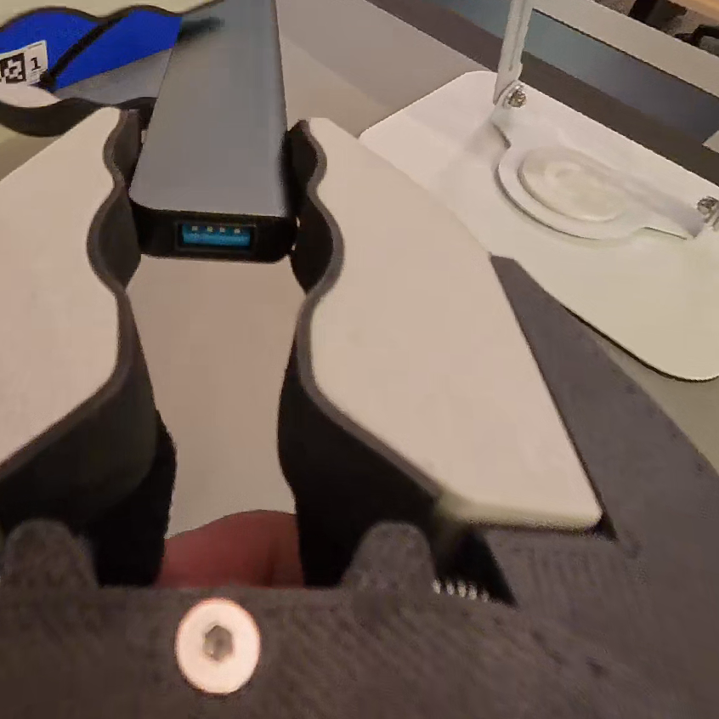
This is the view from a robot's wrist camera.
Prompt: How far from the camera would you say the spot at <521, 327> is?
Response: About 8.9 centimeters.

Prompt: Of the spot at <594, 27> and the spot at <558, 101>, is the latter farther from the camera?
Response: no

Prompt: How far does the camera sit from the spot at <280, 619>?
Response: Roughly 5.8 centimeters.

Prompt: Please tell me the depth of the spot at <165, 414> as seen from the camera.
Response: About 30.3 centimeters from the camera.

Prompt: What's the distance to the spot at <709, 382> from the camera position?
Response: The camera is 38.6 centimeters from the spot at <709, 382>.

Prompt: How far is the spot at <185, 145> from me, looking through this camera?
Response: Roughly 11.8 centimeters.

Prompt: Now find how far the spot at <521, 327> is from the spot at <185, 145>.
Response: Estimated: 6.7 centimeters.

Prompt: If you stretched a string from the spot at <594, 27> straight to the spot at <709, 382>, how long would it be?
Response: Best guess: 35.4 centimeters.

